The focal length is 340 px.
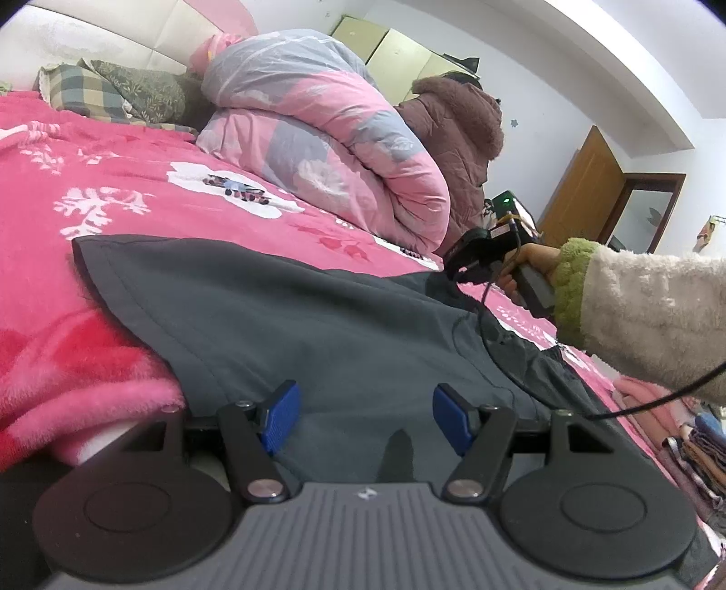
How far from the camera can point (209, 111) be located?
71.3 cm

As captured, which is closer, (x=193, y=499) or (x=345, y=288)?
(x=193, y=499)

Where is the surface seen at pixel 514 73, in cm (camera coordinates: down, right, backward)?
(-199.2, 124.9, -211.9)

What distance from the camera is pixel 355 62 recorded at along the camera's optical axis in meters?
0.921

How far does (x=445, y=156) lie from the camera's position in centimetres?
106.9

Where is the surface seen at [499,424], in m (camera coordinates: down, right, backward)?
(0.033, 0.038, -0.088)

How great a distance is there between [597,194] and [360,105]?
8.532 feet

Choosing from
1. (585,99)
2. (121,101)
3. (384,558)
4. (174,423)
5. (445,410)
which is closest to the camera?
(384,558)

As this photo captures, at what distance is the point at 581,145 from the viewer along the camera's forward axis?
2270 mm

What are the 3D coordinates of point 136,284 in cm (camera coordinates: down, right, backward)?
(-1.3, -11.6, -14.2)

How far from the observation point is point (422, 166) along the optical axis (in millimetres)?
740

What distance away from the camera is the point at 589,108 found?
2.091 metres

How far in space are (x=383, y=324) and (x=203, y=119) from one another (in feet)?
2.689

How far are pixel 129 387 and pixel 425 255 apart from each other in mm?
883

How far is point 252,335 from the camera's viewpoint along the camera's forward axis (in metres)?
0.166

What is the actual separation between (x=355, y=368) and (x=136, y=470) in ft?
0.485

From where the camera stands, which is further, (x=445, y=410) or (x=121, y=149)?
(x=121, y=149)

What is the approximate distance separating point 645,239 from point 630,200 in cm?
39.9

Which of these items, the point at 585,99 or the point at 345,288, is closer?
the point at 345,288

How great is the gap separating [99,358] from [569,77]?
3.297 metres

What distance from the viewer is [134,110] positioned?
0.520 metres

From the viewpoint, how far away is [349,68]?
2.564 feet

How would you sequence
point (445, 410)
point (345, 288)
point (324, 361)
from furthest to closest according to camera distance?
point (345, 288), point (324, 361), point (445, 410)
